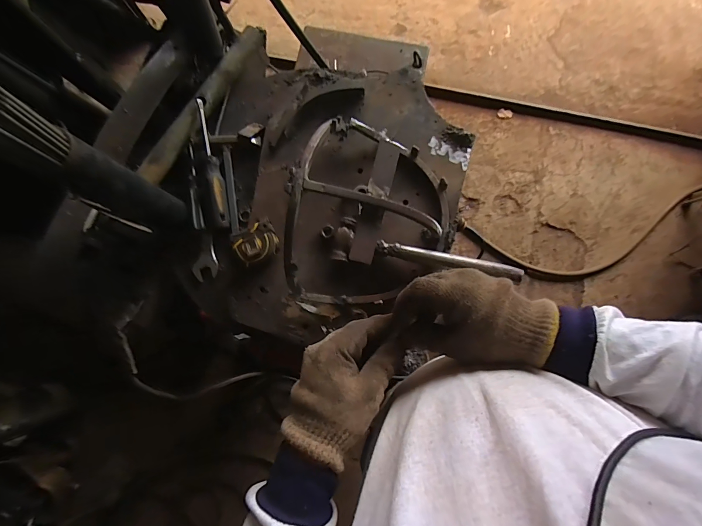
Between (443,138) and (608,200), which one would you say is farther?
(608,200)

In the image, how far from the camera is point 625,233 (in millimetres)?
1263

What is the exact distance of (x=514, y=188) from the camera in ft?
4.244

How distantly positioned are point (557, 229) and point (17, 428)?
6.113ft

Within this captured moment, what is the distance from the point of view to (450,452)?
0.244 m

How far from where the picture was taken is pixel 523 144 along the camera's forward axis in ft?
4.261

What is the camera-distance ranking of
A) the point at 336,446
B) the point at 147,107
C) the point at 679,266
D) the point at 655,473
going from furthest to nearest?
1. the point at 679,266
2. the point at 147,107
3. the point at 336,446
4. the point at 655,473

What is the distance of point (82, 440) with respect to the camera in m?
1.106

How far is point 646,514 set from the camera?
0.163 metres

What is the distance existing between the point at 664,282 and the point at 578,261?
0.874 feet

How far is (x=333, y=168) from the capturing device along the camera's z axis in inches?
19.57

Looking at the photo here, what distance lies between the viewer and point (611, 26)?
1.379 m

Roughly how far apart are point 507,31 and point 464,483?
167.1cm

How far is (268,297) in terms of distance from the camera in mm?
474

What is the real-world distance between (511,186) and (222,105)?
111.5 cm

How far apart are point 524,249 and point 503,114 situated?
52.3 cm

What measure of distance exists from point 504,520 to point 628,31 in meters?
1.884

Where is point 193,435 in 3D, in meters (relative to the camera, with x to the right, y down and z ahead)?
(-0.565, 0.620, 1.235)

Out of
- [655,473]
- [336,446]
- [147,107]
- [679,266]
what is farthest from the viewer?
[679,266]

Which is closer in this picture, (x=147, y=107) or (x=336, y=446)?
(x=336, y=446)

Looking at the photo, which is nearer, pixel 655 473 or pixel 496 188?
pixel 655 473

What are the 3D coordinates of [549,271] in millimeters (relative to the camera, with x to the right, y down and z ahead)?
(724, 31, 1253)

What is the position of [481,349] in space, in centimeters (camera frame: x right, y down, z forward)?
(11.7, 7.8, 31.0)
